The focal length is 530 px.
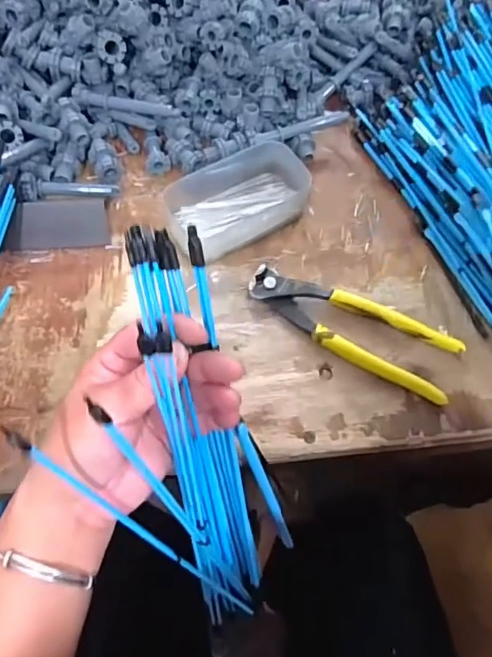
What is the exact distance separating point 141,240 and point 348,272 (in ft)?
0.709

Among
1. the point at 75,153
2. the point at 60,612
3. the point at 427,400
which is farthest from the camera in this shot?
the point at 75,153

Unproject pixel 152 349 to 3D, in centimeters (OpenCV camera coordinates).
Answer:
(-4.5, 1.0, 25.7)

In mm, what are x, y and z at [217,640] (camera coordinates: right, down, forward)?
(-53, 586, 1017)

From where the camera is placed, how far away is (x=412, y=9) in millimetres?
541

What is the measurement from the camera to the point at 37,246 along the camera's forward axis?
1.423 feet

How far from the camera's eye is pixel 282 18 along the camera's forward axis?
475 mm

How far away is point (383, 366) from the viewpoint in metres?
0.389

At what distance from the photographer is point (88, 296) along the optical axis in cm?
41.3

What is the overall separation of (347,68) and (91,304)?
0.329 m

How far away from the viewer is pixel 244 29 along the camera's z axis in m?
0.482

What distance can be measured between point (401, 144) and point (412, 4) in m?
0.192

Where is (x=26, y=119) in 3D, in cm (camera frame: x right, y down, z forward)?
(-19.3, -18.5, 46.5)

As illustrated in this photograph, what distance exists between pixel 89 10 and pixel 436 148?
32.2 cm

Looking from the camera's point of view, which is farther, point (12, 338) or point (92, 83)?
point (92, 83)

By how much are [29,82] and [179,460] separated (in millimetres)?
370

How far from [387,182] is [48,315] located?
31.3cm

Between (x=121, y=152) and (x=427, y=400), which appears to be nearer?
(x=427, y=400)

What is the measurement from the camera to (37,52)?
470 mm

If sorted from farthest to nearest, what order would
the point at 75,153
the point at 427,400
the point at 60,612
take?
the point at 75,153, the point at 427,400, the point at 60,612

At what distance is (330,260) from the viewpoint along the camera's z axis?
0.438m

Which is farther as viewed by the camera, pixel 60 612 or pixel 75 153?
pixel 75 153

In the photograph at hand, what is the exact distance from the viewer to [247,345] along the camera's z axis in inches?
15.78
